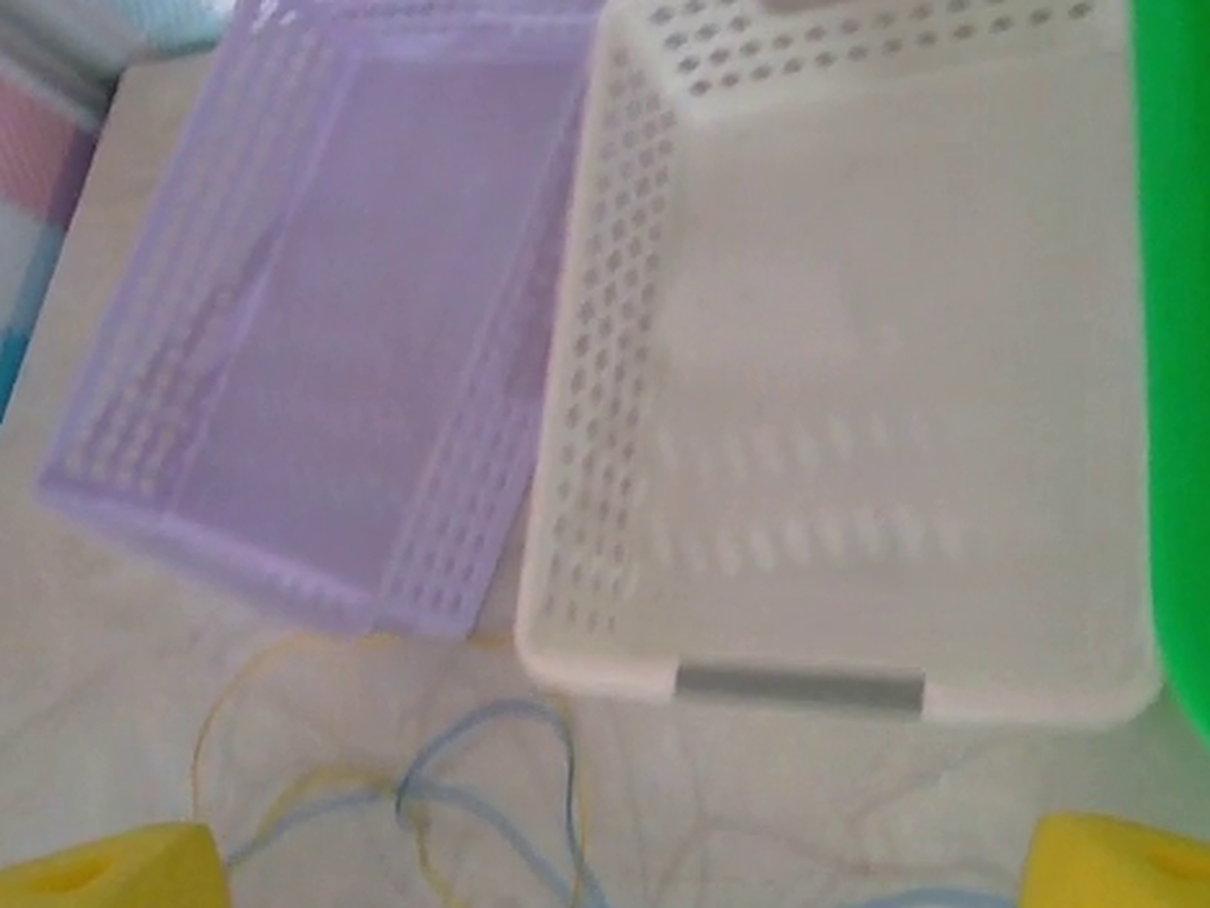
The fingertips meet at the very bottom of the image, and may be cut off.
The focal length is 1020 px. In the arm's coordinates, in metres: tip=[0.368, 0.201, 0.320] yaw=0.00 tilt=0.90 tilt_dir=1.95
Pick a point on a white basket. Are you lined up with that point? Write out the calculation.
White basket: pixel (841, 474)
Where the gripper would land if lowered vertically: (986, 864)
Gap right in the image ≈ -0.037 m
Gap up in the image ≈ 0.150 m
Image right, in the arm's axes = (cos(yaw), sin(yaw)) = (cos(0.00), sin(0.00)) = (1.000, 0.000)
Image up, in the arm's axes = (-sin(yaw), cos(yaw)) = (0.000, 1.000)
Move = gap right · image right + gap up · image up = -0.037 · (1.000, 0.000) + 0.150 · (0.000, 1.000) = (-0.037, 0.150) m
Goal = tip + move = (0.368, 0.201) + (-0.037, 0.150) = (0.331, 0.351) m
Distance to move = √((-0.037)² + 0.150²) = 0.154 m
Lined up (within 0.02 m)? 0.154 ≥ 0.02, so no
